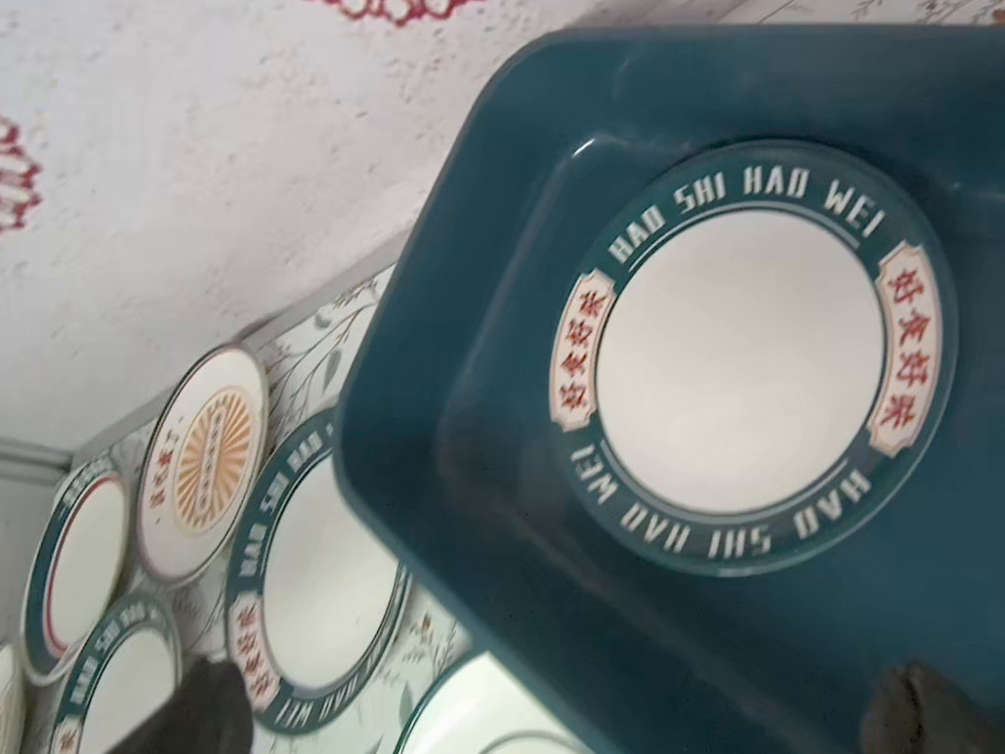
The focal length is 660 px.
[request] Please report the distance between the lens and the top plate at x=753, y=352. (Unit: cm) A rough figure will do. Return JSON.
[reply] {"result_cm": 28}
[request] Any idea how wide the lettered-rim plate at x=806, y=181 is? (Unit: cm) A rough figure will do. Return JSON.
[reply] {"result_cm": 18}
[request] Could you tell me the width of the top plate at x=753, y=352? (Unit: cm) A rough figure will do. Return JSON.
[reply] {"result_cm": 18}
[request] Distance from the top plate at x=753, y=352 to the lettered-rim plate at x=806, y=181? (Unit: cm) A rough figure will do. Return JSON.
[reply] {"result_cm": 8}
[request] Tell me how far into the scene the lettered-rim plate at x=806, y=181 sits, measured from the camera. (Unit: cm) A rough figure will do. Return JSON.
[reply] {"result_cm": 29}
